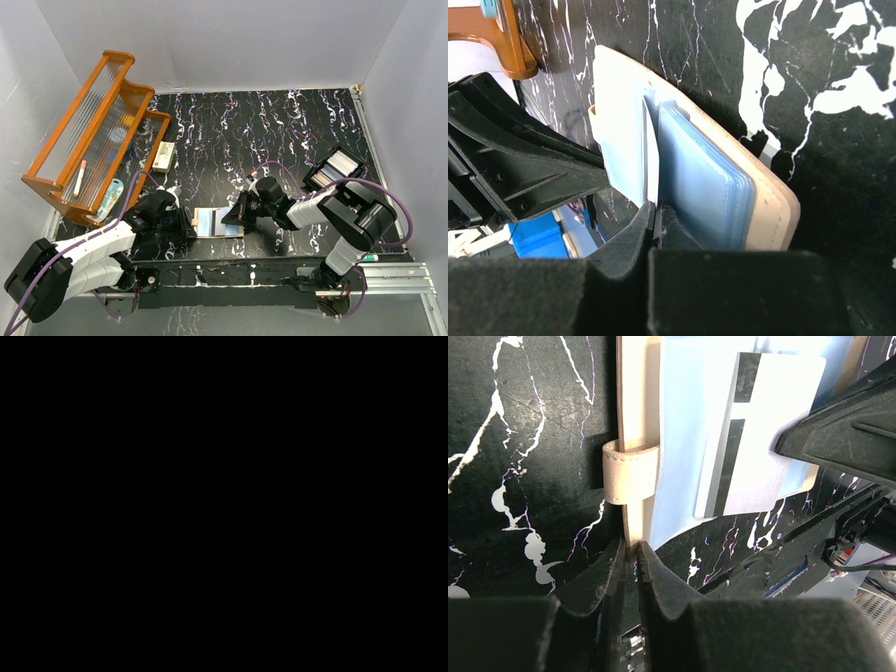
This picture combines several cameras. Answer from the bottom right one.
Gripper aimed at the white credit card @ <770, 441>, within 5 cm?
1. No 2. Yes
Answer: 1.
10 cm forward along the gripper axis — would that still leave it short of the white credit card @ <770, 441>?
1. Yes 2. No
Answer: 2.
